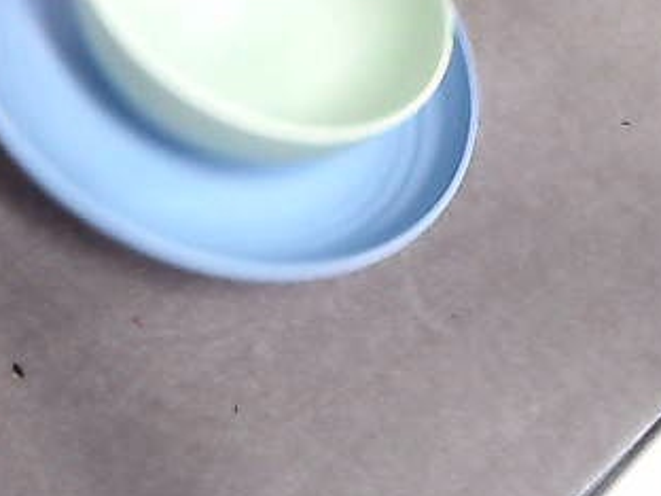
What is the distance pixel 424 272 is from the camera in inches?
15.57

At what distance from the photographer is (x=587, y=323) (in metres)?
0.411

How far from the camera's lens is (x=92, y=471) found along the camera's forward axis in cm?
31.5

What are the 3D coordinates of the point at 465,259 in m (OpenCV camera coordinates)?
(0.057, 0.005, 0.406)

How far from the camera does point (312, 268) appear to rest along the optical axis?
0.342 m

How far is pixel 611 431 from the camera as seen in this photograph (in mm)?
389

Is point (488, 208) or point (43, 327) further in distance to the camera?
point (488, 208)

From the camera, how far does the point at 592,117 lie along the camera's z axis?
18.73 inches

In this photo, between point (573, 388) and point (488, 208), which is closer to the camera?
point (573, 388)

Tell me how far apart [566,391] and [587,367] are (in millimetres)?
17

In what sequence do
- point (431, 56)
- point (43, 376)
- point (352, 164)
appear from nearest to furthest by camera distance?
point (43, 376) → point (431, 56) → point (352, 164)

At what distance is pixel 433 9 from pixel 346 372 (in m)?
0.149

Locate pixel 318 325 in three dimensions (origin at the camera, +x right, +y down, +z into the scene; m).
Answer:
(-0.004, 0.029, 0.368)

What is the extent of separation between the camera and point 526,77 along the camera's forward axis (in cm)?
47.5

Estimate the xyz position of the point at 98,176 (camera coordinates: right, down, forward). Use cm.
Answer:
(-8.3, -2.5, 34.3)

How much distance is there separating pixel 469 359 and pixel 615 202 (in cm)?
12.4

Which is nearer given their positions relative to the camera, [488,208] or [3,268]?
[3,268]

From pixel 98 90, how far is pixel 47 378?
109mm

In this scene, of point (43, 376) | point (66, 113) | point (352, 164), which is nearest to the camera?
point (43, 376)

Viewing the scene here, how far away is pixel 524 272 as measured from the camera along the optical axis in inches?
16.27

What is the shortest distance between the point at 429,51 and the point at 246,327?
0.130 meters

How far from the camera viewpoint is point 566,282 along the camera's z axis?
0.418 m

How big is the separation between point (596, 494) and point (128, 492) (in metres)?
0.176
